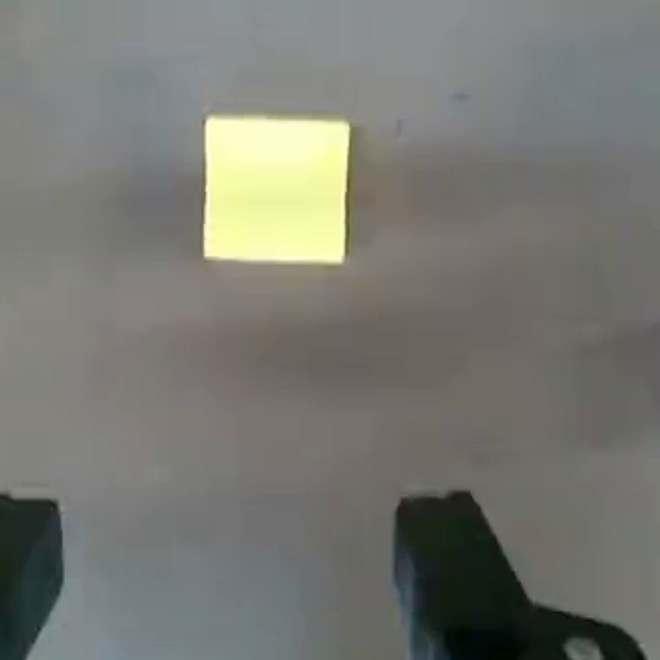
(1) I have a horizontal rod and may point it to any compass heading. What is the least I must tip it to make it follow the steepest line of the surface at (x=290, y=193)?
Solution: 2°
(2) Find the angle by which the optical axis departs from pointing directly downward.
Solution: 18°
